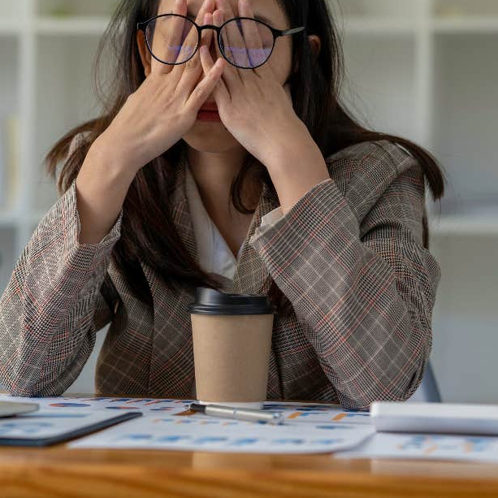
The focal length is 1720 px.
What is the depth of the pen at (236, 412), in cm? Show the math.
Edges: (189, 406), (283, 418)
True size across the view ≈ 7.4 cm
Size in pixels = sqrt((283 - 189)^2 + (418 - 406)^2) = 95 px
Distance = focal length * true size / size in pixels = 1720 * 7.4 / 95 = 134.0 cm
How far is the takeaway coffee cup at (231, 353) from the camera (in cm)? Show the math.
Edges: (225, 292), (225, 404)
True size across the view ≈ 9.3 cm
Size in pixels = 404 - 292 = 112 px
Distance = focal length * true size / size in pixels = 1720 * 9.3 / 112 = 142.8 cm
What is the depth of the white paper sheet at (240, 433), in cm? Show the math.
Edges: (106, 430), (367, 439)
True size across the view ≈ 19.2 cm
Size in pixels = sqrt((367 - 106)^2 + (439 - 430)^2) = 261 px
Distance = focal length * true size / size in pixels = 1720 * 19.2 / 261 = 126.5 cm
